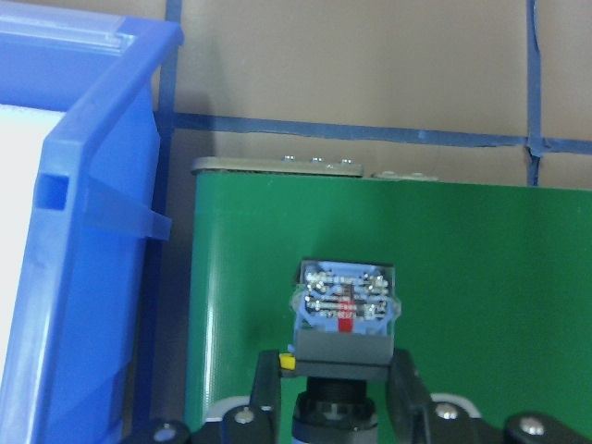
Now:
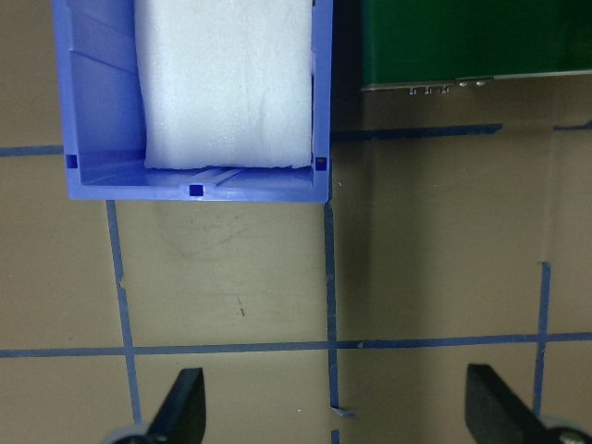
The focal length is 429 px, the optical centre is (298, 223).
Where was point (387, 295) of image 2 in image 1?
out of view
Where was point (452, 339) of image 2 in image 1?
out of view
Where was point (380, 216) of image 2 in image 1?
out of view
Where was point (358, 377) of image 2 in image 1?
out of view
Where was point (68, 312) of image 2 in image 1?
out of view
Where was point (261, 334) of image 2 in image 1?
out of view
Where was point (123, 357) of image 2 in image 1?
out of view
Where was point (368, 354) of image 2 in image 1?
out of view
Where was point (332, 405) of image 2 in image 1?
out of view
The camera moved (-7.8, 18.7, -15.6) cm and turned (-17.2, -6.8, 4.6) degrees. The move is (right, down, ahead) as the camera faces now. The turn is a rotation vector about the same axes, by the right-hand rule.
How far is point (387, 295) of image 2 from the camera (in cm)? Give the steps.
In image 1: out of view, so can't triangulate
Depth by eye ~ 48.7 cm
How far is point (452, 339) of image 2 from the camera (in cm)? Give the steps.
In image 1: out of view, so can't triangulate
Depth by eye ~ 49.5 cm
